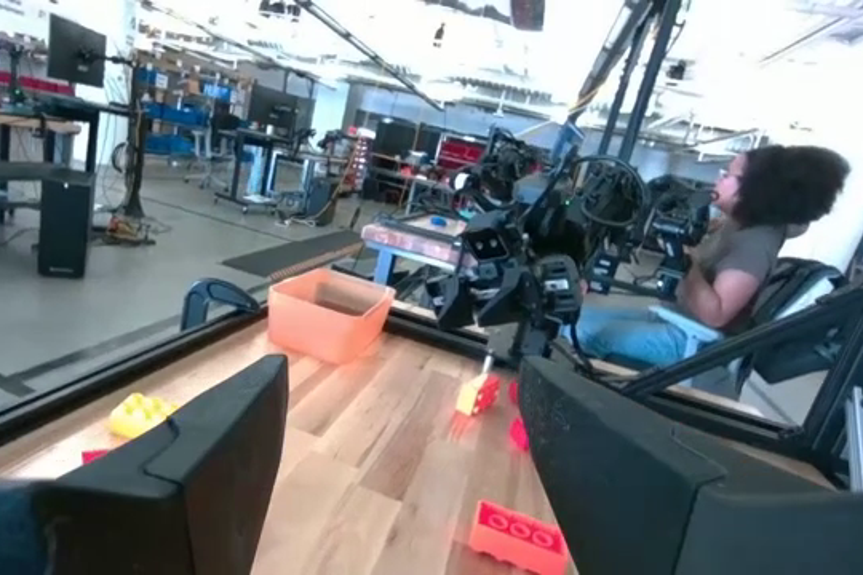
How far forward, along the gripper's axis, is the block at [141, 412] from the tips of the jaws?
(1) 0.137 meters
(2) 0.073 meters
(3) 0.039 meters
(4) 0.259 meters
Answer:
4
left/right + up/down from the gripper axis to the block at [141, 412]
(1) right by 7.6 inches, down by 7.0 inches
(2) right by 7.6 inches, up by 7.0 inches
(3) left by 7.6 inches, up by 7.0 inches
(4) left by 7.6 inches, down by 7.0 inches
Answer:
4
